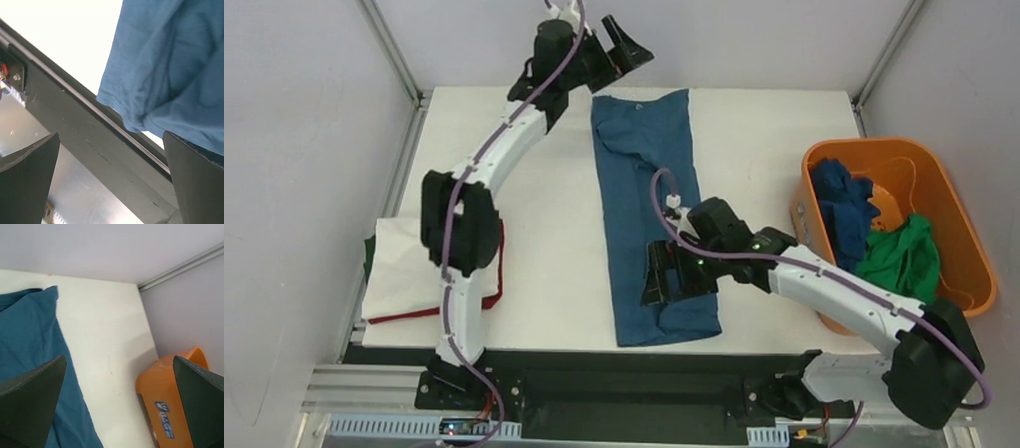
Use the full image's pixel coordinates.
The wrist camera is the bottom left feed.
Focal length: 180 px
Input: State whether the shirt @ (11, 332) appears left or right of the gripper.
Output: left
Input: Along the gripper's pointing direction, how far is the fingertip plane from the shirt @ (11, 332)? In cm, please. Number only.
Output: 14
